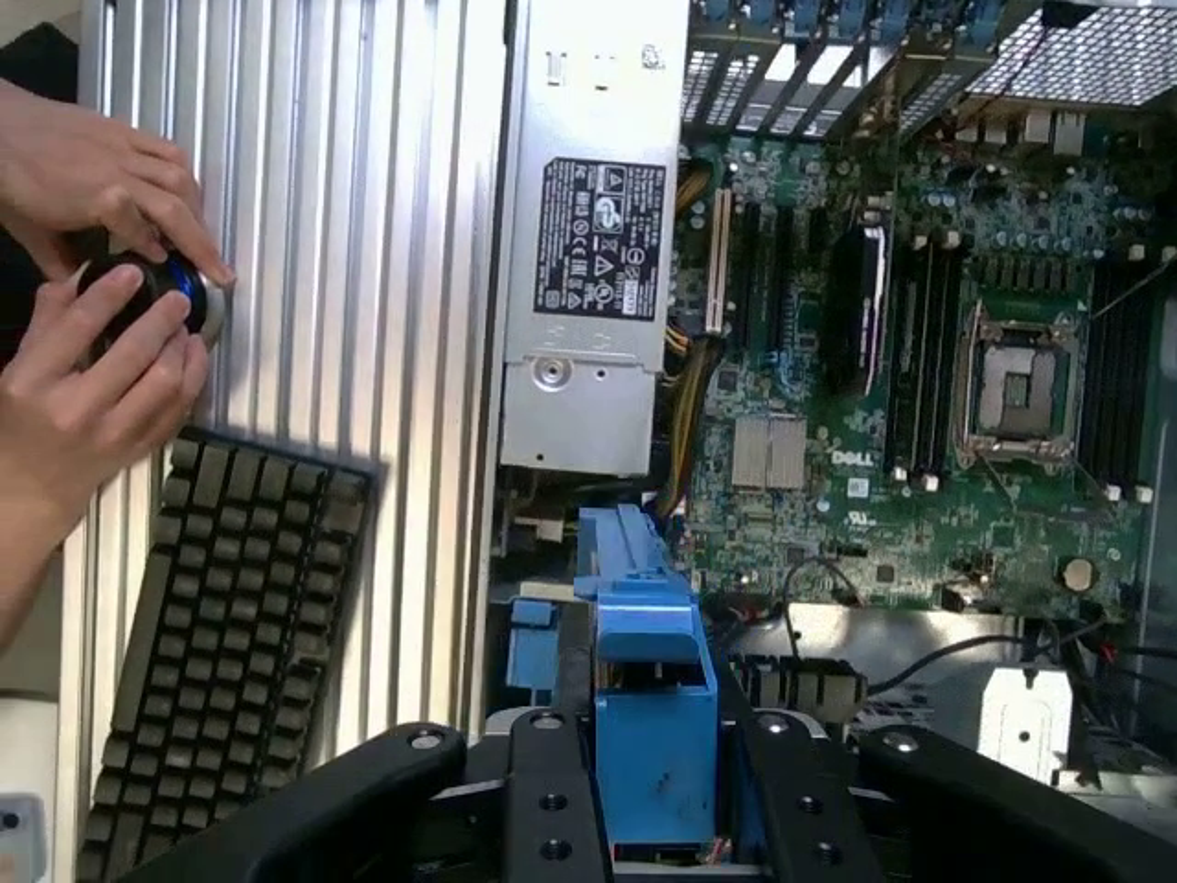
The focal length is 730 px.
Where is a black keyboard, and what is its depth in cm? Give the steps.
Position in the image: (254, 534)
Edge pixels: (127, 652), (316, 699)
Apparent size = √((316 - 127)² + (699 - 652)²) = 195 px
Physical size ≈ 11.9 cm
Distance from the camera = focal length · physical size / apparent size = 730 · 11.9 / 195 = 44.5 cm
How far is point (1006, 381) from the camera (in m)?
0.452
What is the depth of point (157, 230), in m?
0.425
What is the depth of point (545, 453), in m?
0.306
